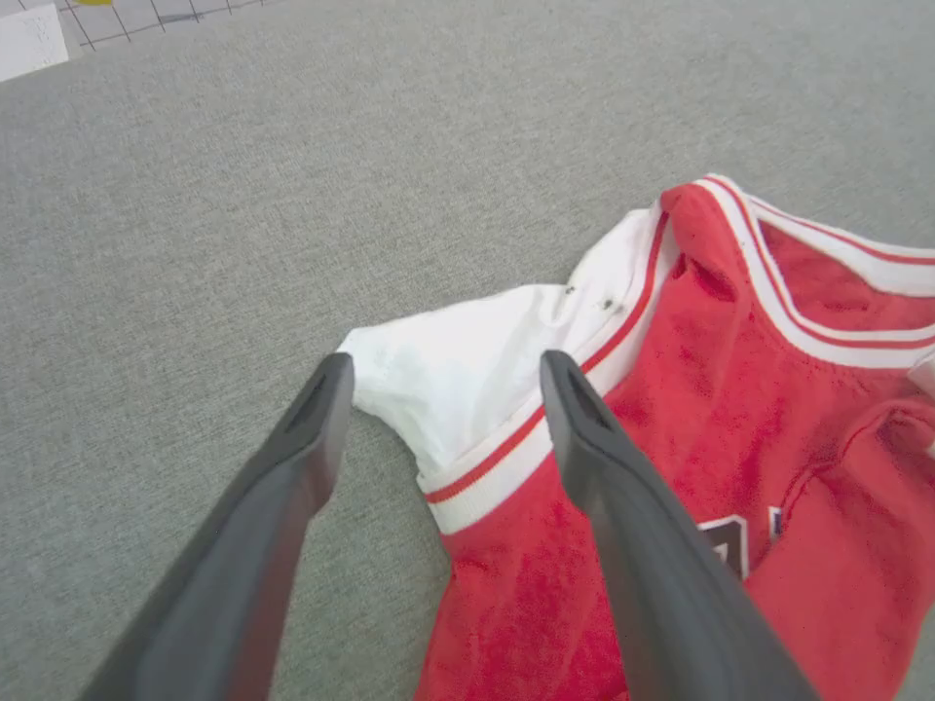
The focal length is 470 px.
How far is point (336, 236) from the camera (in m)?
0.184
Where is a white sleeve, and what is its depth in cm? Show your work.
Position in the image: (445, 361)
Opposite edges: (369, 413), (623, 304)
Apparent size = sqrt((623 - 369)^2 + (413 - 304)^2) = 276 px
Real size ≈ 9.8 cm
Depth = focal length * real size / apparent size = 470 * 9.8 / 276 = 16.7 cm
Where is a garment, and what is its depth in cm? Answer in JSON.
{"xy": [744, 322], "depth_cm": 16.7}
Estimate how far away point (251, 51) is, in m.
0.231
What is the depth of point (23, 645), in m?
0.124
